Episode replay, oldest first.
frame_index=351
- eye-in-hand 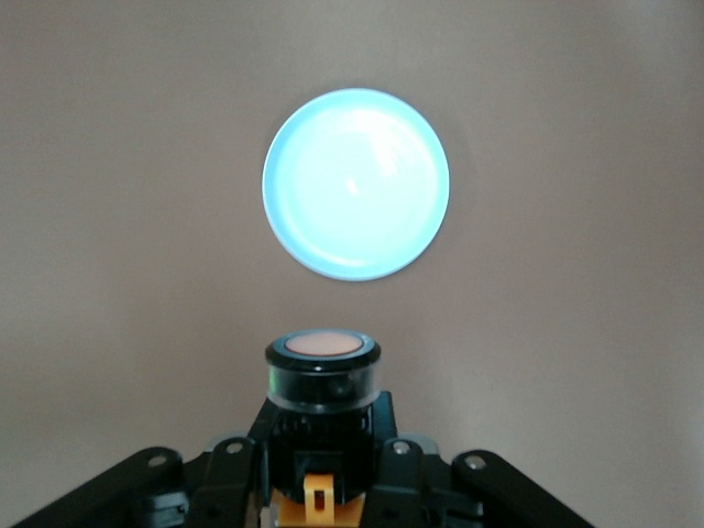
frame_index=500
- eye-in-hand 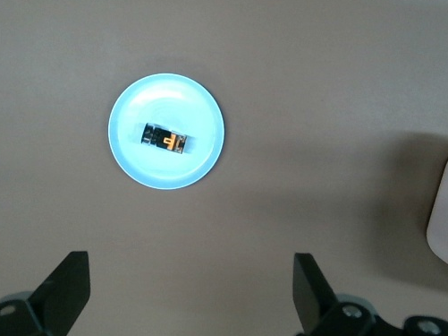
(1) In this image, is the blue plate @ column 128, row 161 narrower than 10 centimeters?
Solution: No
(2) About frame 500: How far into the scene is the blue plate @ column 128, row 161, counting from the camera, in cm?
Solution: Somewhere near 57.1 centimeters.
